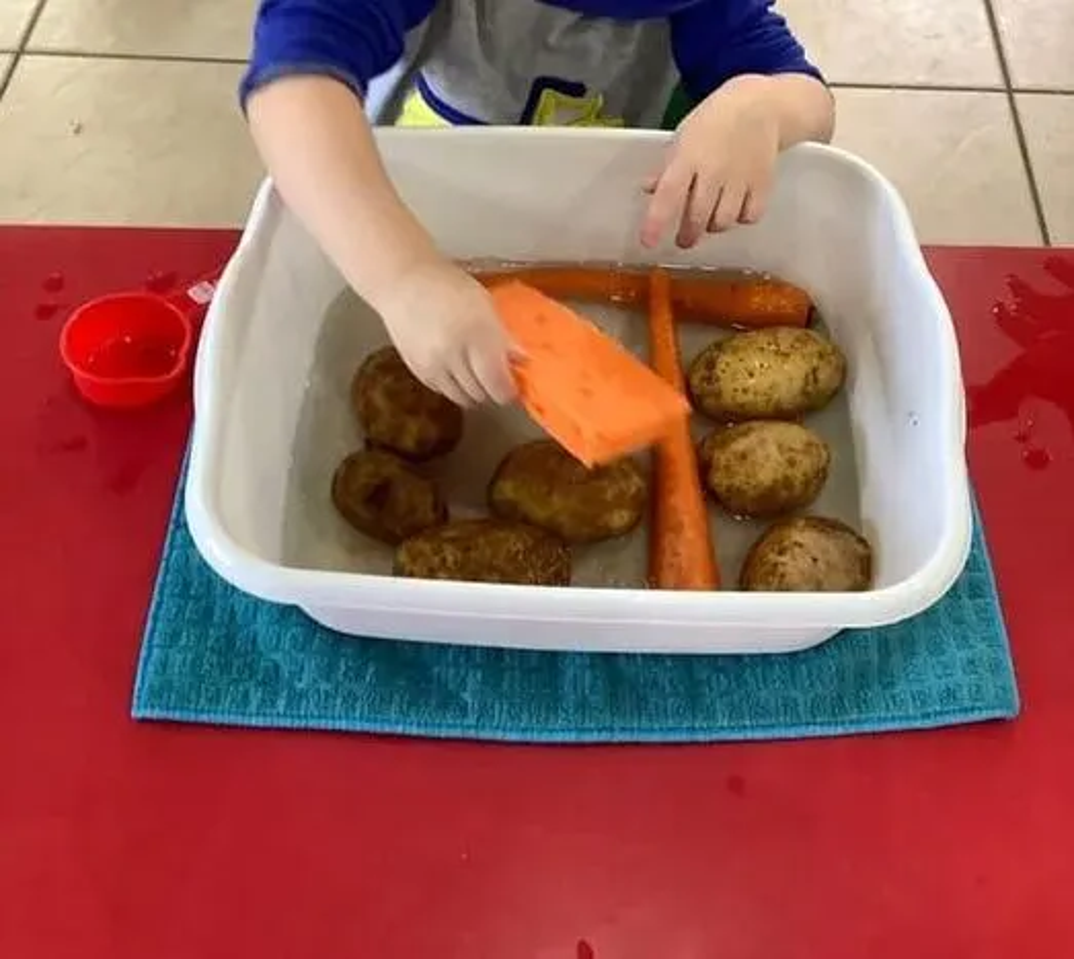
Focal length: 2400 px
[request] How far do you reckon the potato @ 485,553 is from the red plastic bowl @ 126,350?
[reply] approximately 0.26 meters
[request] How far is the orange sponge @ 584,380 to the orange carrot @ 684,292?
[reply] approximately 0.23 meters
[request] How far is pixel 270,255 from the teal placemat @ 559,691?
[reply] approximately 0.28 meters
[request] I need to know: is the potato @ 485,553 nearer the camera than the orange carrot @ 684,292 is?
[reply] yes
